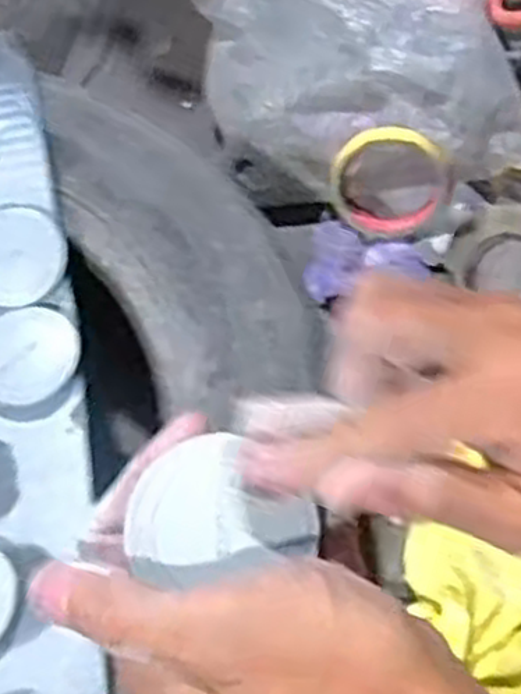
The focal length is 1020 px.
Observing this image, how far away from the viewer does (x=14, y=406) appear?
58.8 cm

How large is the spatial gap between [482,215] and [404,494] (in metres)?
0.497

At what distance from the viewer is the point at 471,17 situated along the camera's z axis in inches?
28.46

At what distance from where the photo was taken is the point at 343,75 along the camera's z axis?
2.413ft

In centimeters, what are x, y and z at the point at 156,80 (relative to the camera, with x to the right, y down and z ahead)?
(-8.7, -22.4, 83.6)

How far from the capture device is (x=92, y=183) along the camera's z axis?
626 mm

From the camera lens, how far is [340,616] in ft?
0.953

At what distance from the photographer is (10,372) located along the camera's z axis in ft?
1.938

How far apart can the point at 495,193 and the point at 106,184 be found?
32.4 centimetres

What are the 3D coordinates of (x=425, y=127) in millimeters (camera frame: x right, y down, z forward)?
(123, -164, 739)

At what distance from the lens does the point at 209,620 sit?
0.285 meters

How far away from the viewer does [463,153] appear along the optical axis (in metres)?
0.742

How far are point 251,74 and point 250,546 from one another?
19.45 inches

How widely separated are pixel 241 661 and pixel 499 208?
0.562 metres

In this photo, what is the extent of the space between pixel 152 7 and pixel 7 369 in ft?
1.303

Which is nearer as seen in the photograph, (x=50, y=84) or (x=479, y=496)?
(x=479, y=496)

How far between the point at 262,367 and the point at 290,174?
0.238 metres

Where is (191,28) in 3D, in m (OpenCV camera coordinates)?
(-0.059, -0.268, 0.832)

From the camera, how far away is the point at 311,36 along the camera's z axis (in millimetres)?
741

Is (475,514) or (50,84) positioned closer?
(475,514)
